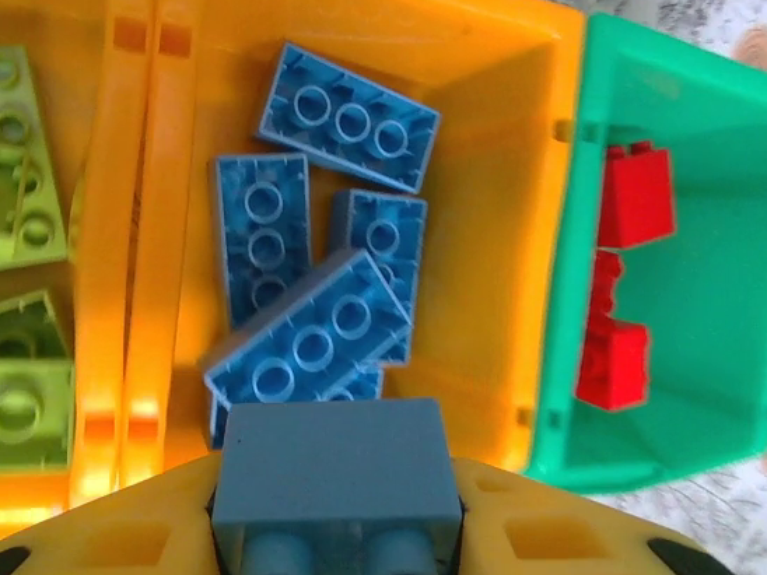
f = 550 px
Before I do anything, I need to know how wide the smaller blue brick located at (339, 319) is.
1.4 in
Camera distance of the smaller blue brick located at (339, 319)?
7.0 in
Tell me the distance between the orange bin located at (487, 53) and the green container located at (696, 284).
5.9 in
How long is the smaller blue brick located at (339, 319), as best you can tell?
2.4 in
